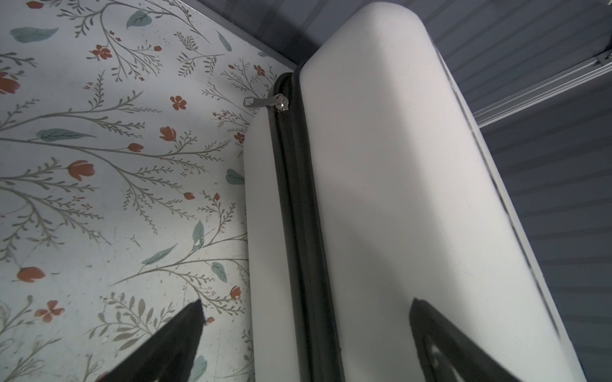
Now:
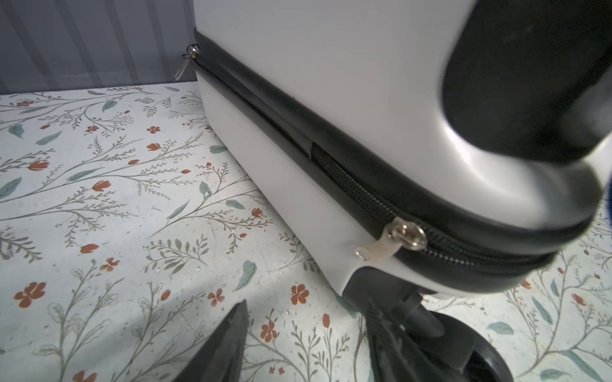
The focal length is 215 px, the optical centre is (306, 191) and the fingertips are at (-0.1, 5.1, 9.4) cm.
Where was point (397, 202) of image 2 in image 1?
out of view
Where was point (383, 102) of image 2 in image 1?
out of view
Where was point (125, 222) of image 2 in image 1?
[91, 248]
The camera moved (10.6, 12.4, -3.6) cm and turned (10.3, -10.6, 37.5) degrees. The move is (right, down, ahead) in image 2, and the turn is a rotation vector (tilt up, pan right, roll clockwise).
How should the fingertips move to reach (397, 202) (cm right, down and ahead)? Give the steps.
In image 1: out of view, so can't triangulate
Depth by eye ≈ 9.6 cm
Right of the camera = (x - centre x) * depth / focal length = (397 - 306) * 9.6 / 215 = 4.1 cm
Down from the camera = (y - centre y) * depth / focal length = (202 - 191) * 9.6 / 215 = 0.5 cm
From the fingertips = (right, down, depth) - fingertips = (4.1, 0.5, 9.6) - (-0.1, 5.1, 9.4) = (4.2, -4.6, 0.2) cm
Between the fingers? no
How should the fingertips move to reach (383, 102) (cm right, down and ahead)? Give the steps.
In image 1: out of view, so can't triangulate
Depth by eye ≈ 8.7 cm
Right of the camera ≈ 3.1 cm
Down from the camera ≈ -3.4 cm
From the fingertips = (right, down, depth) - fingertips = (3.1, -3.4, 8.7) - (-0.1, 5.1, 9.4) = (3.2, -8.5, -0.7) cm
Between the fingers? no
